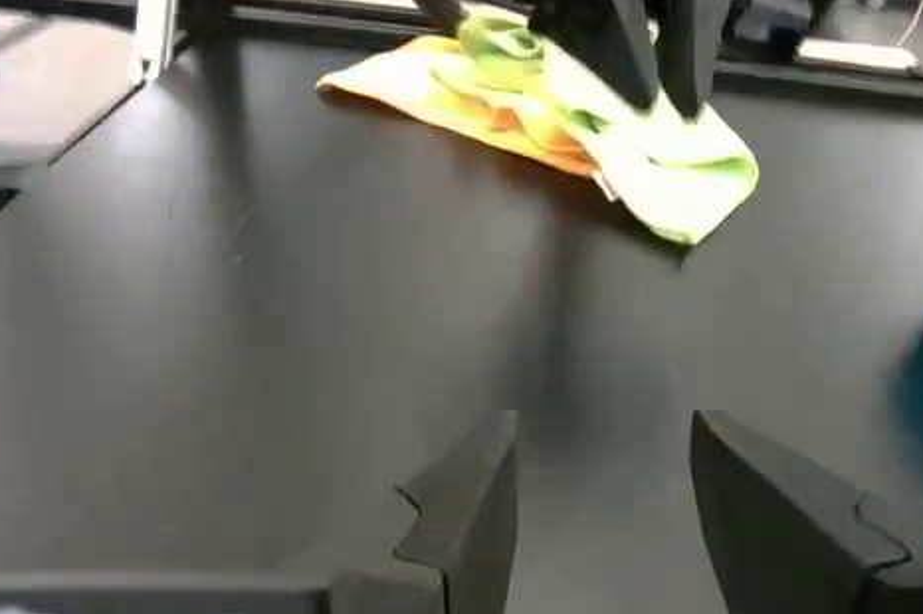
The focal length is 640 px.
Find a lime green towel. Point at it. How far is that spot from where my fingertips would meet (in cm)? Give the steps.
Where the fingertips would meet: pixel (604, 435), depth: about 10.9 cm
Lime green towel: pixel (678, 163), depth: about 44.5 cm
Forward = object depth - fingertip depth = 44.5 - 10.9 = 33.6 cm
Right of the fingertips: about 8.4 cm
Down from the fingertips: about -13.1 cm
Distance = sqrt(forward^2 + right^2 + down^2) = sqrt(33.6^2 + 8.4^2 + (-13.1)^2) = 37.0 cm
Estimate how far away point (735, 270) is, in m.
0.388
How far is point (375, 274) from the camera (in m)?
0.343
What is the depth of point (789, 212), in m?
0.446
